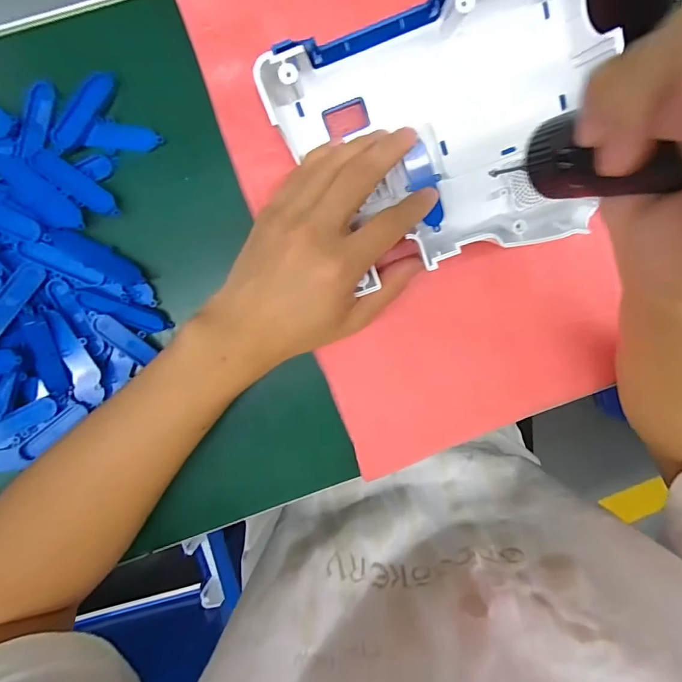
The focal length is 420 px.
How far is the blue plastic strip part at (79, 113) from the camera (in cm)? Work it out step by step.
Endpoints: (111, 73), (55, 151)
Physical span: about 5.8 cm
Apparent span = sqrt((111 - 55)^2 + (151 - 73)^2) = 96 px
Depth = focal length * physical span / apparent span = 420 * 5.8 / 96 = 25.4 cm
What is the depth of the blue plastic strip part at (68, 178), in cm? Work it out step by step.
Endpoints: (34, 154), (115, 213)
Physical span: about 6.1 cm
Apparent span = sqrt((115 - 34)^2 + (213 - 154)^2) = 100 px
Depth = focal length * physical span / apparent span = 420 * 6.1 / 100 = 25.6 cm
